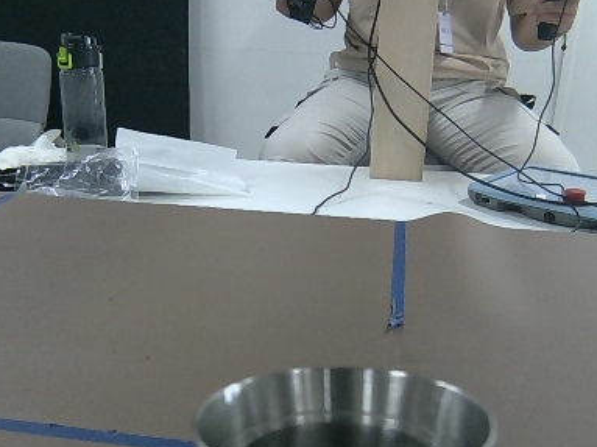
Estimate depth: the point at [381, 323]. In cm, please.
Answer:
roughly 48.1 cm
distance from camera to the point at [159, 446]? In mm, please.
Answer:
roughly 339 mm
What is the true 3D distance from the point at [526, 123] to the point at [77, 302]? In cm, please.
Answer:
roughly 122.9 cm
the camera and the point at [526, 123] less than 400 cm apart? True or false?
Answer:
true
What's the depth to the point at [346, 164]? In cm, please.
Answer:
roughly 150.5 cm
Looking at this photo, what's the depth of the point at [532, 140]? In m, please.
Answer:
roughly 1.475 m
